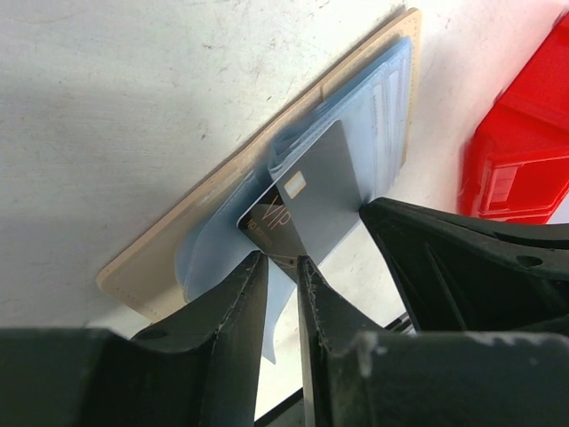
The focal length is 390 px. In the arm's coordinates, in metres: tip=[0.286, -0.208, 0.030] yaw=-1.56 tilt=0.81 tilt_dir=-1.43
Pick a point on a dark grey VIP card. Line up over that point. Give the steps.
Dark grey VIP card: at (266, 224)
Where the gripper would land: (257, 243)
Gap right in the image ≈ 0.004 m
Gap up in the image ≈ 0.008 m
Image right, in the arm's axes = (cos(yaw), sin(yaw)) = (cos(-1.56), sin(-1.56)) = (0.011, -1.000)
Image up, in the arm's axes = (-sin(yaw), cos(yaw)) = (1.000, 0.011)
Move = gap right × image right + gap up × image up = 0.004 × (0.011, -1.000) + 0.008 × (1.000, 0.011) = (0.008, -0.004) m
New position = tip + move = (0.286, -0.208) + (0.008, -0.004) = (0.294, -0.212) m
Distance to move = √(0.008² + (-0.004)²) = 0.009 m
Already lined up (within 0.02 m)? 0.009 < 0.02, so yes
